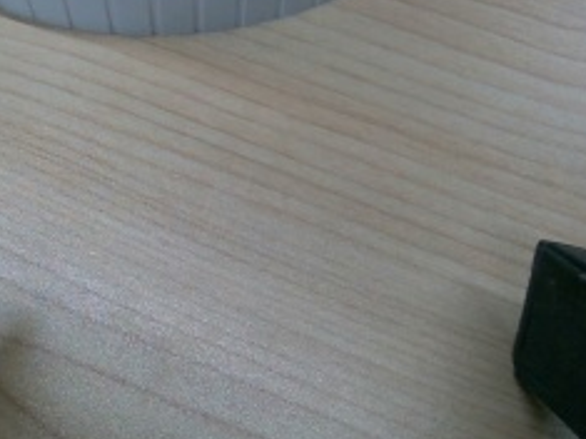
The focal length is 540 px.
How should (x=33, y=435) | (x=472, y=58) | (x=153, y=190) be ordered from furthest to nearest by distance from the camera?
(x=472, y=58) → (x=153, y=190) → (x=33, y=435)

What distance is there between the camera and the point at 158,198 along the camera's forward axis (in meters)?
0.107

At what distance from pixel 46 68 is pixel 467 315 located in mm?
104

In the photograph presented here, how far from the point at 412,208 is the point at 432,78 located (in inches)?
1.40

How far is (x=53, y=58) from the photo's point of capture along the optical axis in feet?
0.394

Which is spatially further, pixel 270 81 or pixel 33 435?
pixel 270 81

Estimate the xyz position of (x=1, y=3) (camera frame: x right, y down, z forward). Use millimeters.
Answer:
(-71, -53, 123)

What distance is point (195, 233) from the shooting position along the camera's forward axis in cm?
10.5

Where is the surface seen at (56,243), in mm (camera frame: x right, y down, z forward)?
(-46, 5, 99)

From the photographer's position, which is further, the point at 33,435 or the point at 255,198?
the point at 255,198

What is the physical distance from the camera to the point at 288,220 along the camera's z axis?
0.109 meters

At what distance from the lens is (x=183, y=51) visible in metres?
0.126

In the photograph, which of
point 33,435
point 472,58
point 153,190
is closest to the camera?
point 33,435

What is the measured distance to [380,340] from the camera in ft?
0.329

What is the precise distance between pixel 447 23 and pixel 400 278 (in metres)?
0.070

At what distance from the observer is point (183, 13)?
123 mm

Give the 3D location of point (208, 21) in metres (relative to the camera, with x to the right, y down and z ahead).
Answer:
(-0.020, -0.047, 0.127)

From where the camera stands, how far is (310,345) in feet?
0.321

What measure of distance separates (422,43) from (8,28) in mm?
100

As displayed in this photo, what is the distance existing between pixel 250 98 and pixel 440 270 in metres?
0.054

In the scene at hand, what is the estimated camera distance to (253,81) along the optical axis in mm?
124

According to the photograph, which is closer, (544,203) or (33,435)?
(33,435)

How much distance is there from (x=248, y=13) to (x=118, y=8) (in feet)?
0.100
